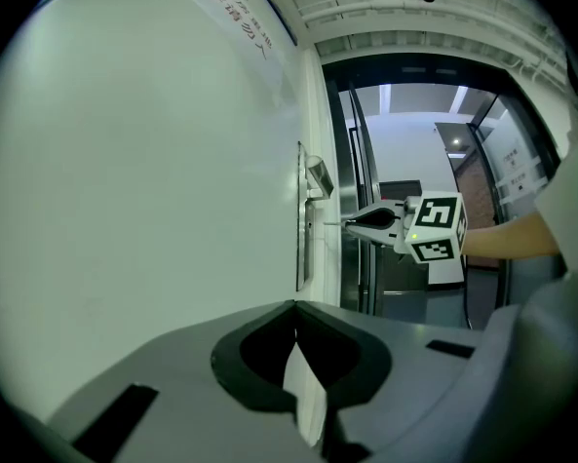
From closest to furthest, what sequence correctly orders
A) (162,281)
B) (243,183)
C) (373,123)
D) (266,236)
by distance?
(162,281) → (243,183) → (266,236) → (373,123)

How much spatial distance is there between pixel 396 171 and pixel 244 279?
3.697 meters

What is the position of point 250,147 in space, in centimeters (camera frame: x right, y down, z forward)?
(-5.0, -10.9, 17.3)

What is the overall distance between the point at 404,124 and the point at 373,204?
172.22 inches

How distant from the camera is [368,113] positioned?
291.3cm

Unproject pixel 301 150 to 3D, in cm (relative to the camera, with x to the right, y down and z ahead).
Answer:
(2.9, -19.1, 31.8)

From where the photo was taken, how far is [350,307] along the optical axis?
1.891 feet

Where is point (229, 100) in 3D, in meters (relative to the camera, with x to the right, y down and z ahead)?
(-0.072, -0.155, 0.133)

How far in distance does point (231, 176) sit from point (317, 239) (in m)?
0.260

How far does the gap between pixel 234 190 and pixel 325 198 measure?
0.686 ft

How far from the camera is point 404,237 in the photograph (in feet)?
0.622

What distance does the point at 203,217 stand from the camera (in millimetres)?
119

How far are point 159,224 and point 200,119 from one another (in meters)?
0.103

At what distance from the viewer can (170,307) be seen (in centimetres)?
8.7

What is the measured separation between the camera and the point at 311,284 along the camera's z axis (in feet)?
1.122

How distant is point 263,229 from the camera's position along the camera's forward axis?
0.645ft

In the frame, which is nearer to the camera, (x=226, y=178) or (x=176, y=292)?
(x=176, y=292)

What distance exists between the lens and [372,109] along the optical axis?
9.160ft

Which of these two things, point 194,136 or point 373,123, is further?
point 373,123

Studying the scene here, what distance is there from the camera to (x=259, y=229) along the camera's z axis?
189 millimetres

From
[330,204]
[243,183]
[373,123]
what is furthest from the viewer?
[373,123]

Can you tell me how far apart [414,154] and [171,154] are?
162.41 inches
